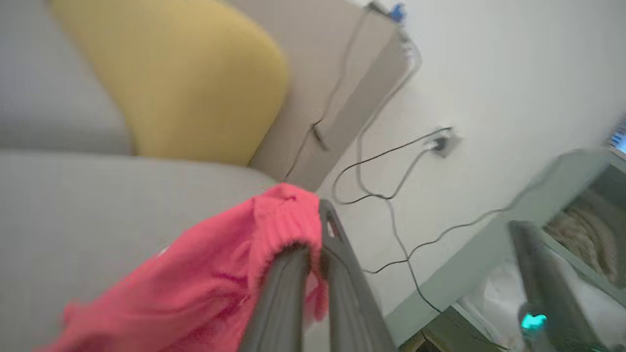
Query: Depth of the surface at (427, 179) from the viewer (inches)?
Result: 32 inches
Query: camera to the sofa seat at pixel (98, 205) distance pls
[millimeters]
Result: 257 millimeters
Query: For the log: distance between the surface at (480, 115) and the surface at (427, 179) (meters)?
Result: 0.25 meters
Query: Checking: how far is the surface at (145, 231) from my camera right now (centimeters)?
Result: 27 centimeters
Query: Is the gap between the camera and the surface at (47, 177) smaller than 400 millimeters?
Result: yep
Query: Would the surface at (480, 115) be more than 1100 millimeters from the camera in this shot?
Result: nope
